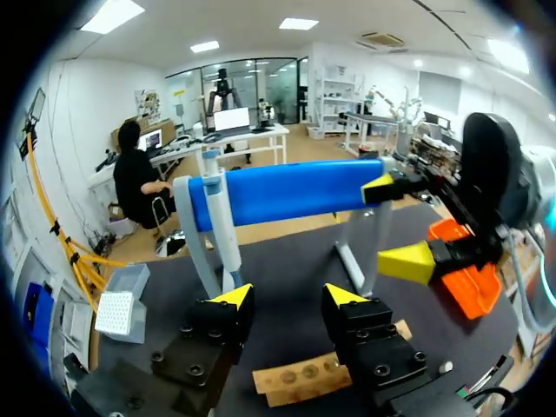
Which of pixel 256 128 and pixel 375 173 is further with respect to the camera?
pixel 256 128

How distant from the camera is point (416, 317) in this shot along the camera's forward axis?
0.284 meters

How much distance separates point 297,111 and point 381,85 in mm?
2740

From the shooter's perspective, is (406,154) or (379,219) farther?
(406,154)

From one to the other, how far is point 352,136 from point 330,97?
112.5cm

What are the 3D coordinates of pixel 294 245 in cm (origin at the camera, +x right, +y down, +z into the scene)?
(2.0, 7.1, 47.1)

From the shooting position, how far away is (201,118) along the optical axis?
452.1 centimetres

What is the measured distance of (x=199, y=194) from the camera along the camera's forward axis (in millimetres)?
206

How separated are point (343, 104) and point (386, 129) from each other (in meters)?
1.500

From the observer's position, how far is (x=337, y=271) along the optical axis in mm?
403

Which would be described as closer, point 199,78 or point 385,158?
point 385,158

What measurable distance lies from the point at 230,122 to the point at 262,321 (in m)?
1.848

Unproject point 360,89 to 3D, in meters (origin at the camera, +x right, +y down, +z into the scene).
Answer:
(1.900, -3.293, 3.639)

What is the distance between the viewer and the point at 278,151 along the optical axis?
10.828 ft

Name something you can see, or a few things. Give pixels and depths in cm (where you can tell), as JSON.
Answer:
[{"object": "wooden rack", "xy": [304, 378]}, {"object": "white tip box", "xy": [115, 311]}, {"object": "pipette", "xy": [219, 221], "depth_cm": 18.9}, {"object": "long blue padded bar", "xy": [287, 194], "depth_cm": 22.3}]

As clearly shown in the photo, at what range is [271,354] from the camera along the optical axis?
264 millimetres

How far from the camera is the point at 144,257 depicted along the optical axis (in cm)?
137.8

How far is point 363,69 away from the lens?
330.0cm
